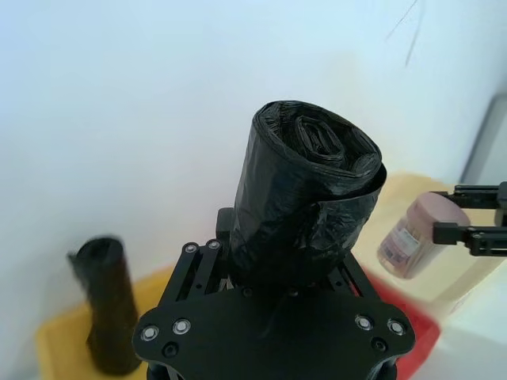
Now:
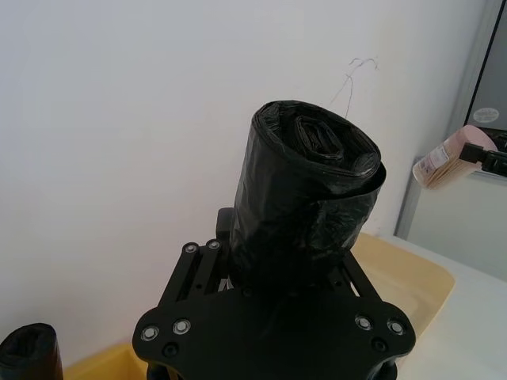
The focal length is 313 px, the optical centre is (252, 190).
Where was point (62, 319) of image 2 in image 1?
[127, 239]
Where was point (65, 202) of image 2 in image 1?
[123, 127]
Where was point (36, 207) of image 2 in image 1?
[97, 131]
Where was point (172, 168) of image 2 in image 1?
[221, 98]
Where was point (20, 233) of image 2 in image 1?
[86, 155]
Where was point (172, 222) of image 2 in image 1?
[222, 154]
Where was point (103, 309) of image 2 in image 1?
[162, 234]
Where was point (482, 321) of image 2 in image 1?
out of view
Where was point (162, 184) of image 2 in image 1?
[212, 114]
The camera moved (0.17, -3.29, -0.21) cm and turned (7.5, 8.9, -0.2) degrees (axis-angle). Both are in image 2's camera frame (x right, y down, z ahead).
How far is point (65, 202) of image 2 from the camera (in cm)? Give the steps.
In image 1: (123, 127)
Lens distortion: small
Corrected for the turn = (123, 127) rotated by (-7.5, -8.9, 0.2) degrees = (65, 165)
Parallax in y = 165 - 202 = -37 px
Pixels from centre = 165 - 190 = -25 px
Depth = (focal length × move down - pixels from centre × move ahead) / parallax = (313 × (-3.29) - (-25) × (-0.21)) / (-37) = (-1029.77 - 5.25) / (-37) = -1035.02 / (-37) = 28.0 cm
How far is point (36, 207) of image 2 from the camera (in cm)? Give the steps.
In image 1: (97, 131)
Lens distortion: small
Corrected for the turn = (97, 131) rotated by (-7.5, -8.9, 0.2) degrees = (34, 168)
Parallax in y = 168 - 207 = -39 px
Pixels from centre = 168 - 190 = -22 px
Depth = (focal length × move down - pixels from centre × move ahead) / parallax = (313 × (-3.29) - (-22) × (-0.21)) / (-39) = (-1029.77 - 4.62) / (-39) = -1034.39 / (-39) = 26.5 cm
